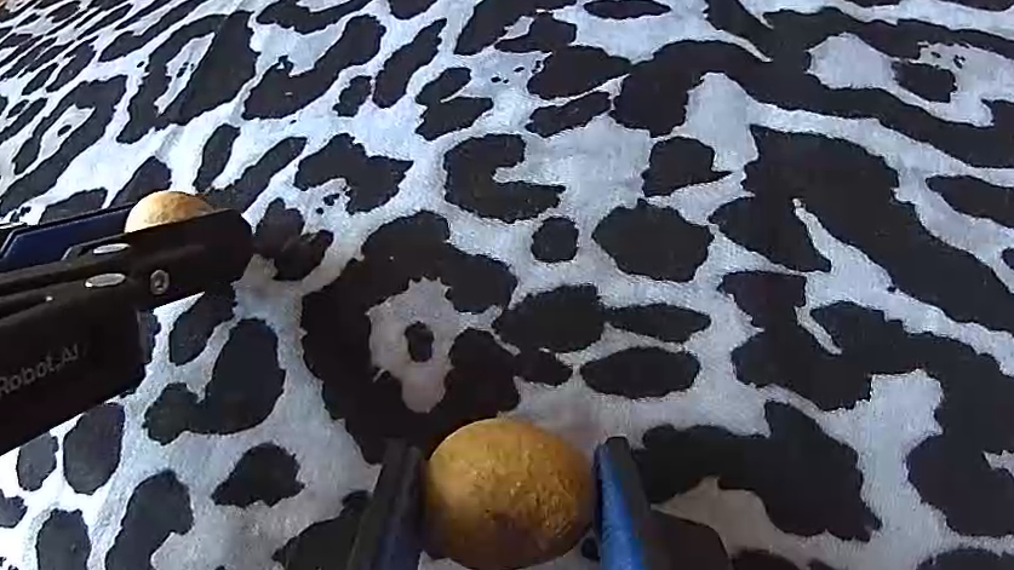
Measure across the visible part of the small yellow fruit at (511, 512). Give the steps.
Real span ≈ 2.4 cm
Edges: (503, 417), (516, 569)
Apparent span = √((516 − 503)² + (569 − 417)²) = 153 px
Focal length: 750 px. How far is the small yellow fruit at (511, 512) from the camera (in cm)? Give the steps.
Distance from the camera = focal length × real span ÷ apparent span = 750 × 2.4 ÷ 153 = 11.8 cm
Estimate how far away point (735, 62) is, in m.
0.20
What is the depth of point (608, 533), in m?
0.11
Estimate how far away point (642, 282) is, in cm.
16.3
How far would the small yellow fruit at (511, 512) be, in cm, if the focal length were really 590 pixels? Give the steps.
Distance from the camera = focal length × real span ÷ apparent span = 590 × 2.4 ÷ 153 = 9.3 cm
